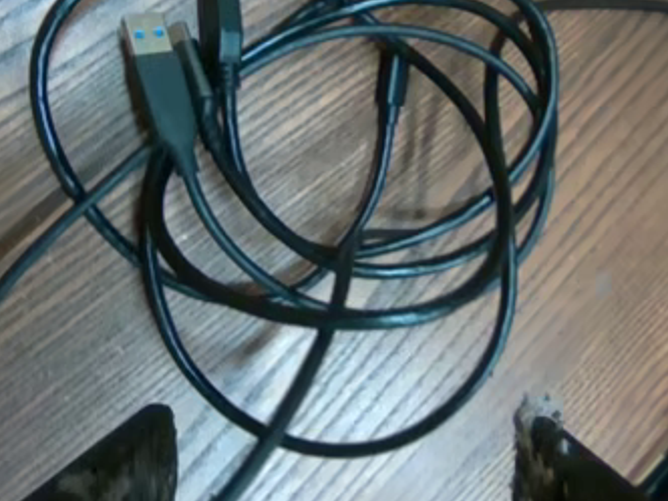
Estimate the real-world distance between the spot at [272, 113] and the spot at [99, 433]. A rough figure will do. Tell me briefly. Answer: Between the spot at [272, 113] and the spot at [99, 433], the distance is 12 centimetres.
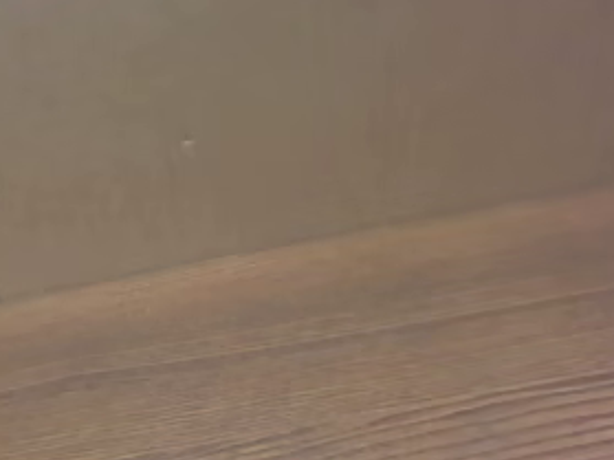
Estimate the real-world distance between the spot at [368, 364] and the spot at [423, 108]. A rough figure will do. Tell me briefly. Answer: Between the spot at [368, 364] and the spot at [423, 108], the distance is 26 centimetres.
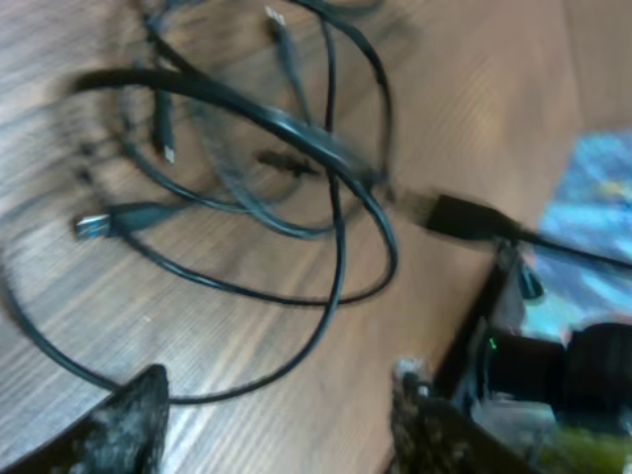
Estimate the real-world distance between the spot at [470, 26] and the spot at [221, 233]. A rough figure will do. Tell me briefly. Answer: Between the spot at [470, 26] and the spot at [221, 233], the distance is 38 centimetres.
